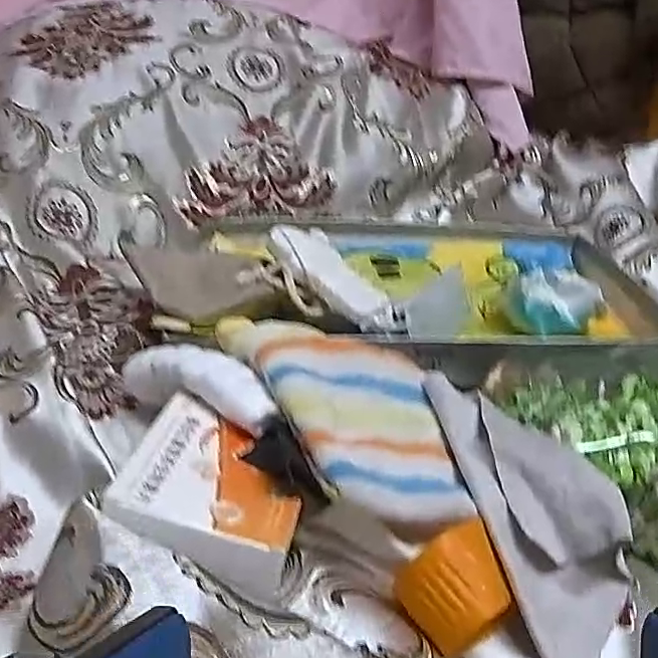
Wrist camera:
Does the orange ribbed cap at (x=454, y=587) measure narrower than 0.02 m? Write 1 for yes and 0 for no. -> 0
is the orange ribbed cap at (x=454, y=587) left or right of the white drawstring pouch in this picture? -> Right
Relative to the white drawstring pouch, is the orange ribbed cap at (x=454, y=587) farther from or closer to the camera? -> Closer
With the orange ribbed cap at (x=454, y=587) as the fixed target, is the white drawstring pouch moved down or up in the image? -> Down
